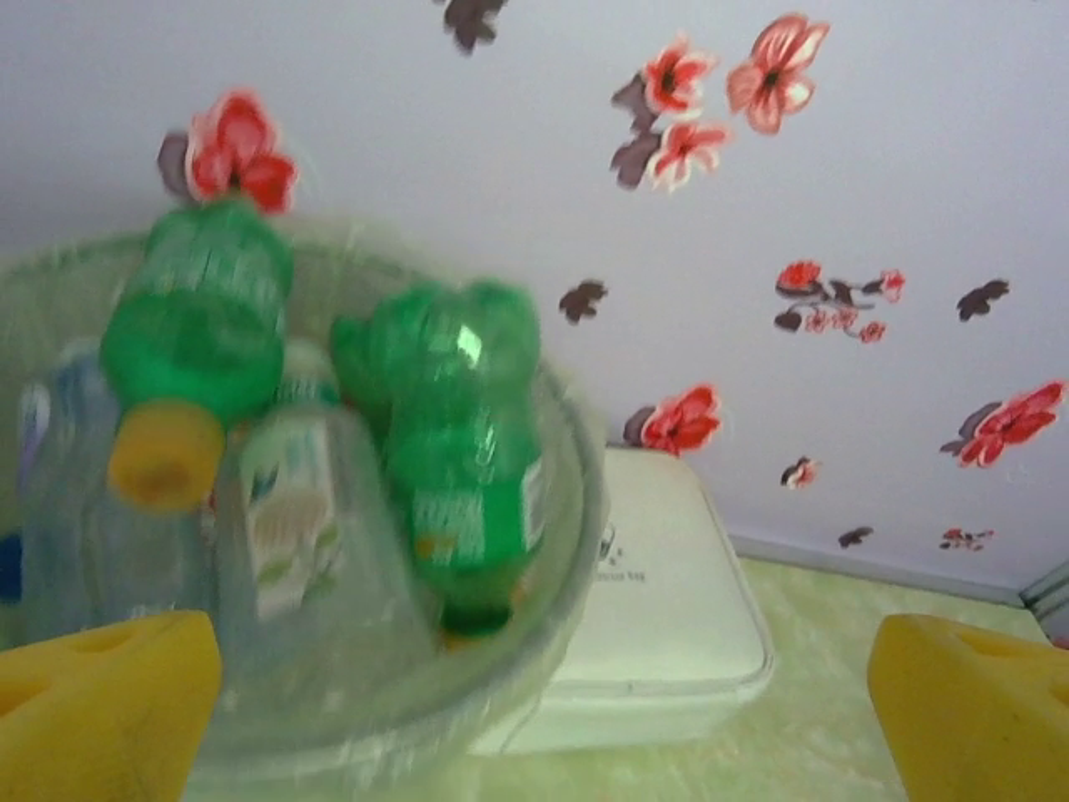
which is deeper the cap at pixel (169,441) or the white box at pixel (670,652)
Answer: The white box is the more distant one.
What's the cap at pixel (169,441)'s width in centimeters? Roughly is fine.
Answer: About 3 cm.
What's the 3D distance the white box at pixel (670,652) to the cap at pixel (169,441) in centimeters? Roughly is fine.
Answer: roughly 38 cm
